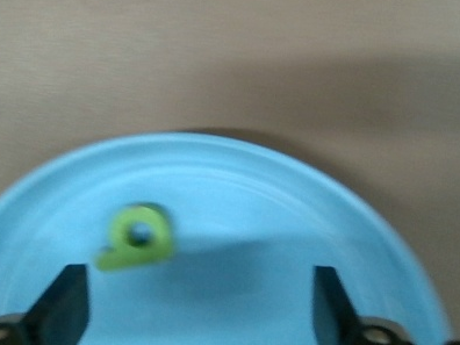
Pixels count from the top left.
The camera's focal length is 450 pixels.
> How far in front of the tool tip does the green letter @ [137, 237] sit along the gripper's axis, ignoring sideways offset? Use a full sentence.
Ignoring sideways offset, the green letter @ [137, 237] is ahead of the fingertips along the gripper's axis by 2.2 cm.
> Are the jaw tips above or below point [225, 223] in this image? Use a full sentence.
The jaw tips appear below point [225, 223] in the image.
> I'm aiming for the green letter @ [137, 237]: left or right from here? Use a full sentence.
With the gripper as reference, the green letter @ [137, 237] sits to the left.
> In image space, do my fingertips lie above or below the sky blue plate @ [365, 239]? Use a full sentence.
In the camera image, the fingertips are below the sky blue plate @ [365, 239].
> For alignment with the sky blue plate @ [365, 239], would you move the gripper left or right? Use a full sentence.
Relative to the end effector, the sky blue plate @ [365, 239] falls on the right.
